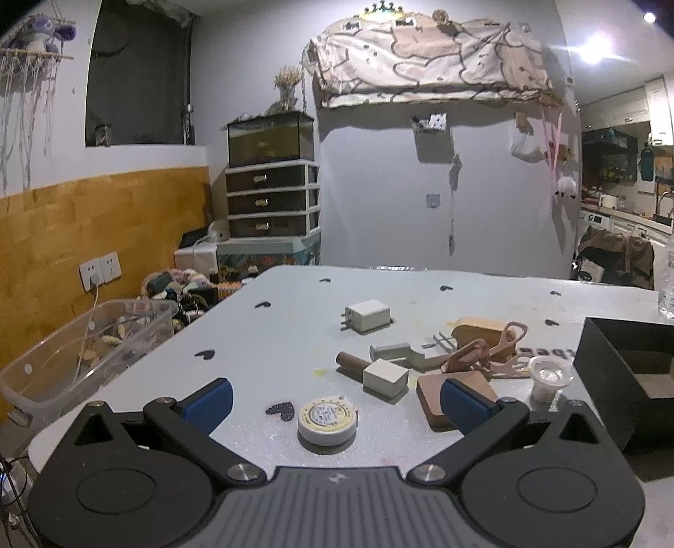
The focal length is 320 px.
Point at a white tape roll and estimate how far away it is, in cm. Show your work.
Location: (327, 421)
Edges: (297, 421), (358, 421)
Apparent span = 358 - 297 = 61 px
True span ≈ 5.3 cm
Depth = focal length * true span / apparent span = 320 * 5.3 / 61 = 27.8 cm
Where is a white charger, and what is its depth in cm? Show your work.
Location: (366, 315)
Edges: (345, 322), (390, 310)
Apparent span = sqrt((390 - 345)^2 + (322 - 310)^2) = 47 px
True span ≈ 6.8 cm
Depth = focal length * true span / apparent span = 320 * 6.8 / 47 = 46.3 cm
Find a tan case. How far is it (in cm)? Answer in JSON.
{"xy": [480, 329], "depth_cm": 36.5}
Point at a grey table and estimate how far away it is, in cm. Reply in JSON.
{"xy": [295, 332], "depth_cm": 45.4}
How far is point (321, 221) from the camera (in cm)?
130.8
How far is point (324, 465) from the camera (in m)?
0.233
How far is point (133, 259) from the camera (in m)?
0.953
